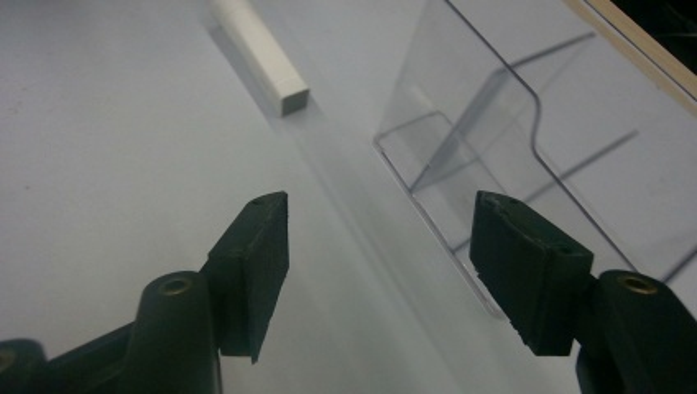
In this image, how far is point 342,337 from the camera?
6.61 inches

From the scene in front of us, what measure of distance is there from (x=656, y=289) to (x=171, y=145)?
0.680 feet

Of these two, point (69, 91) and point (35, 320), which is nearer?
point (35, 320)

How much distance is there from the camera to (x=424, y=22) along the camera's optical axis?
0.278m

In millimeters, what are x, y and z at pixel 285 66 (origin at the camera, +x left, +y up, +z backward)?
(36, 75, -207)

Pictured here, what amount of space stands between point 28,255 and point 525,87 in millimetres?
309

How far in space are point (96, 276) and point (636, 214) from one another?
1.008ft

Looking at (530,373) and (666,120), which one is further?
(666,120)

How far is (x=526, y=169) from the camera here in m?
0.227

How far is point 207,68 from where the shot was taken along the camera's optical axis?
223mm

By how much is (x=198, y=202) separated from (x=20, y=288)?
0.265 ft

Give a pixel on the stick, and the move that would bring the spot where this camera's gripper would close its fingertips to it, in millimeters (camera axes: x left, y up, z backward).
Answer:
[263, 53], offset (58, 90, -95)

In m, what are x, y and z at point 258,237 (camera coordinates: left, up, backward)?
(0.019, -0.009, -0.075)

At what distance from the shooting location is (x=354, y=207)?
197 millimetres

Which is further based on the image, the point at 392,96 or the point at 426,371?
the point at 392,96

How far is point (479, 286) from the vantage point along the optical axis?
18.9 centimetres

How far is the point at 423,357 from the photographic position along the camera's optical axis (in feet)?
0.557

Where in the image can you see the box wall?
(461, 105)

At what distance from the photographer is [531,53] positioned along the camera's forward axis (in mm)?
280
